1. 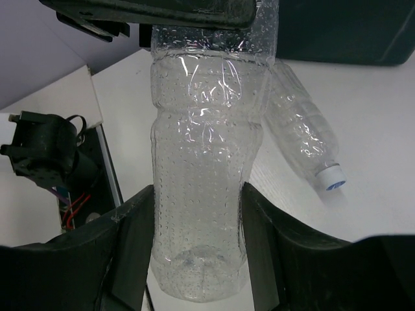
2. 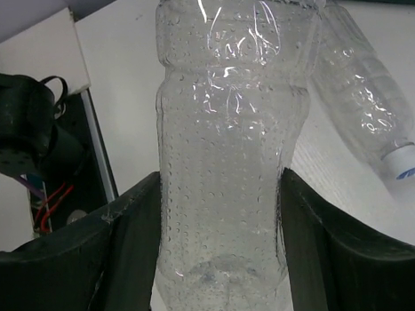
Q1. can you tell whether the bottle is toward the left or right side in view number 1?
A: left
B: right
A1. B

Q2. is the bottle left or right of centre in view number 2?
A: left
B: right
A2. B

